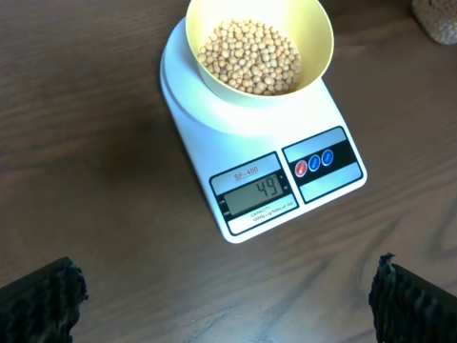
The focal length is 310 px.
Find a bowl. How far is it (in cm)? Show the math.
Location: (298, 17)
Edge pixels: (193, 53), (331, 53)
Size in the image = 331 - 193 = 138 px
Actual size: about 11.3 cm
Distance from the camera = focal length * actual size / size in the image = 310 * 11.3 / 138 = 25.4 cm
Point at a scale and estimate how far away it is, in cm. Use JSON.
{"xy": [275, 156], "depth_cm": 28.0}
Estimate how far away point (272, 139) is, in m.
0.283
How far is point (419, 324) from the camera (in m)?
0.077
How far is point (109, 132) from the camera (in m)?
0.289
